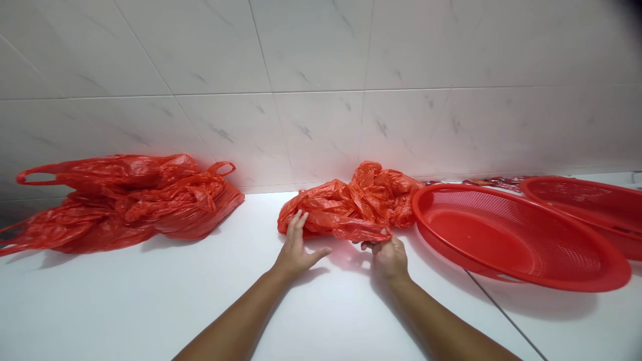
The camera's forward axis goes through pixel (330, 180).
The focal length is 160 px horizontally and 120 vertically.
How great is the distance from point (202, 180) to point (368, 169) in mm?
503

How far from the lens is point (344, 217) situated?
0.341 m

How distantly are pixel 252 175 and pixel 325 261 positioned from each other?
47.8cm

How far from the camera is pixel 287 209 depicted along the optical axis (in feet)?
1.437

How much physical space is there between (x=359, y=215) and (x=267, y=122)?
1.461 ft

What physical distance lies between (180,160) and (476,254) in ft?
2.973

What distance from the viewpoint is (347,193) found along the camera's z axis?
445 millimetres

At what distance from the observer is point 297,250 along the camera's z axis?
0.331 meters

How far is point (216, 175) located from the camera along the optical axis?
53.4 centimetres

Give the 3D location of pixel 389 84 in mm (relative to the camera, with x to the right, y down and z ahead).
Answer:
(158, -344, 427)

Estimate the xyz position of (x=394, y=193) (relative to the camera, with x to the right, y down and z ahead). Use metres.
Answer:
(0.194, 0.056, 0.487)

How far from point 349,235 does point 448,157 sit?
0.633m

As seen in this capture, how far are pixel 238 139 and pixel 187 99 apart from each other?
0.543 ft

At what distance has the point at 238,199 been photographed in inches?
23.30

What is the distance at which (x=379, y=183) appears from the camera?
1.620 feet

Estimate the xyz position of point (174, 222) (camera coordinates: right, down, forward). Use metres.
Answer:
(-0.398, 0.143, 0.401)

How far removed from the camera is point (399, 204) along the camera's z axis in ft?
1.523

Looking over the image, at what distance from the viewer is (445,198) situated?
54.3 centimetres
